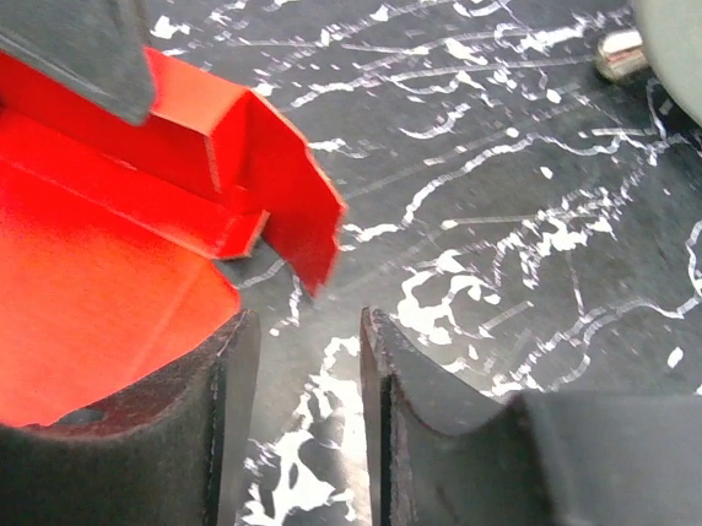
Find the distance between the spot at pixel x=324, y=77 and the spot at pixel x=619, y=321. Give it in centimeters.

18.2 cm

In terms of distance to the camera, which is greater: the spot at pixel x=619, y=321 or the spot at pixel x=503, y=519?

the spot at pixel x=619, y=321

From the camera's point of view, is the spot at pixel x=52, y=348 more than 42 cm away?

nope

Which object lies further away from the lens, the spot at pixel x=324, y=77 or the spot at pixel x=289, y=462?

the spot at pixel x=324, y=77

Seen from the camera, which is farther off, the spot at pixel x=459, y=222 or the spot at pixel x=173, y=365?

the spot at pixel x=459, y=222

